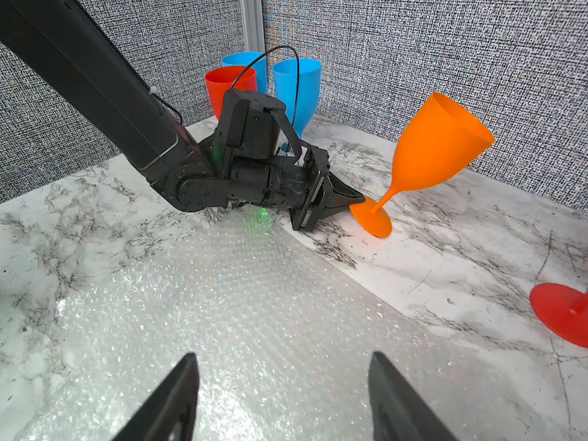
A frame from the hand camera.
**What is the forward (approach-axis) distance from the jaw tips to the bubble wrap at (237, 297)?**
216 millimeters.

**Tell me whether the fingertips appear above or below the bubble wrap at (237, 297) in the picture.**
Below.

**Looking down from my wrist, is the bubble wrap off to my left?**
Yes.

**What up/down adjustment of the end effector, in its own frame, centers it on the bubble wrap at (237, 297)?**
Down by 169 millimeters.

